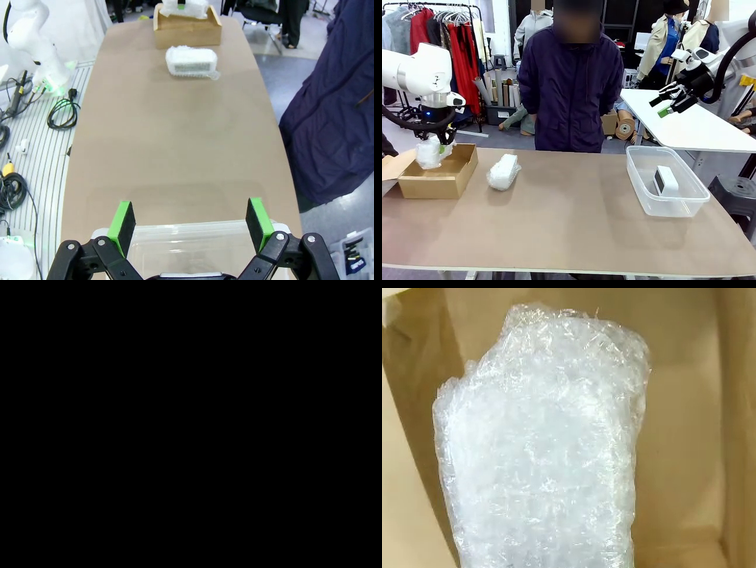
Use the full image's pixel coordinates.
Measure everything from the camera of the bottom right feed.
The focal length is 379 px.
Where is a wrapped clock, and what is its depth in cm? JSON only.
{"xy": [544, 480], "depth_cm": 10.1}
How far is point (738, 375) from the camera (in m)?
0.195
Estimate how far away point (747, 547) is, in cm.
21.3
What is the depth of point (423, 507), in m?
0.221
